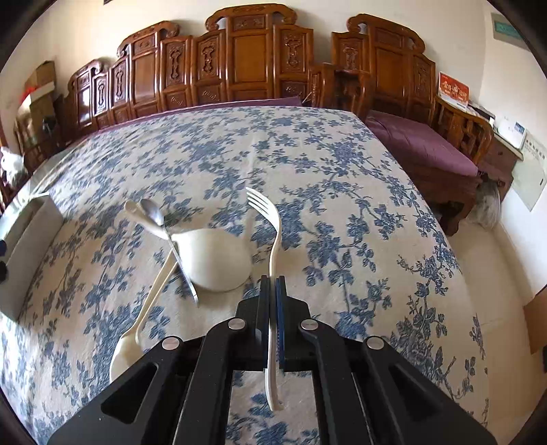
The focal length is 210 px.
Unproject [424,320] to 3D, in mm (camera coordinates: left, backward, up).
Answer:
(-126, -129, -74)

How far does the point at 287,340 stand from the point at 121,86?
67.55 inches

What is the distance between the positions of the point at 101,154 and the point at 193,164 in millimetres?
345

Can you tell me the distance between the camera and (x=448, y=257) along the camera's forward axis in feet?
0.554

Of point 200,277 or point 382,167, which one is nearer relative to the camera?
point 200,277

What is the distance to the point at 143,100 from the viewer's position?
3.266 feet

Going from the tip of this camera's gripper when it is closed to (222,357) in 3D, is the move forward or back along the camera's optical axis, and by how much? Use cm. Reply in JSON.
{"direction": "back", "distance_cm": 7.1}

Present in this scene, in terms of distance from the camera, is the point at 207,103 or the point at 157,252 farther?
the point at 207,103

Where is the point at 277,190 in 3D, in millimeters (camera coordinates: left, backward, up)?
(-6, -242, 47)

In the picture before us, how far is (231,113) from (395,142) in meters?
0.542

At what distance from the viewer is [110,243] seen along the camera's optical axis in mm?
188

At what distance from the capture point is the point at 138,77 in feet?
2.942

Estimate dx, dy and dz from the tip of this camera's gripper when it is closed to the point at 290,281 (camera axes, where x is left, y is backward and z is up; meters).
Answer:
(-0.013, -0.033, -0.003)

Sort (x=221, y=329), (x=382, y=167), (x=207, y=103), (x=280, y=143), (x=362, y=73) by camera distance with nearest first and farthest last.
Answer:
(x=221, y=329), (x=382, y=167), (x=280, y=143), (x=362, y=73), (x=207, y=103)

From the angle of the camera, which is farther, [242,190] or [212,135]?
[212,135]

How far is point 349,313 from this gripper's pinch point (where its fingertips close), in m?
0.063

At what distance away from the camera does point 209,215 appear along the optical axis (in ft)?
0.702

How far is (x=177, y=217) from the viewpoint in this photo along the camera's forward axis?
0.700 feet

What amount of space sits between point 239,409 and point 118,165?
0.431 meters

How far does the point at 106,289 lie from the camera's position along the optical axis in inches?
5.88

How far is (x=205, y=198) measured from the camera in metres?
0.234

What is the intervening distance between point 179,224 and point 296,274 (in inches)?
5.16

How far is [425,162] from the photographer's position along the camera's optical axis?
583mm

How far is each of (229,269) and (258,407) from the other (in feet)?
0.334

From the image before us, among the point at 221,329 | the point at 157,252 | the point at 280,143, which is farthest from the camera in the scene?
the point at 280,143

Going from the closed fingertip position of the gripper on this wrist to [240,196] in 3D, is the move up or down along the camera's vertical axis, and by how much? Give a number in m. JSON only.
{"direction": "up", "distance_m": 0.075}

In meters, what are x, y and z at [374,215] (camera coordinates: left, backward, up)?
(-0.113, -0.212, 0.017)
